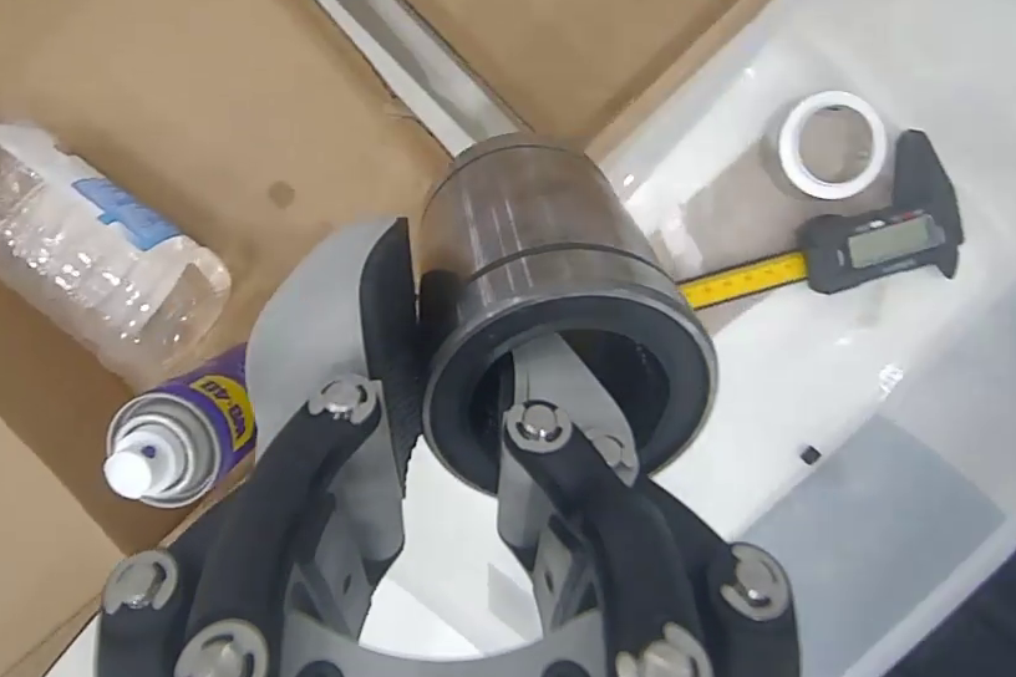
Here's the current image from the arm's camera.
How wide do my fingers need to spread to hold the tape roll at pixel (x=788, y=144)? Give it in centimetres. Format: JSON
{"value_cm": 5.1}
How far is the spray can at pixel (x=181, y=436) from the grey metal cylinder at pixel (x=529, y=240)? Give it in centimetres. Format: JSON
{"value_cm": 15.6}
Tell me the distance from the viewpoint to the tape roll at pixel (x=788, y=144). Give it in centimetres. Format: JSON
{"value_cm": 26.8}
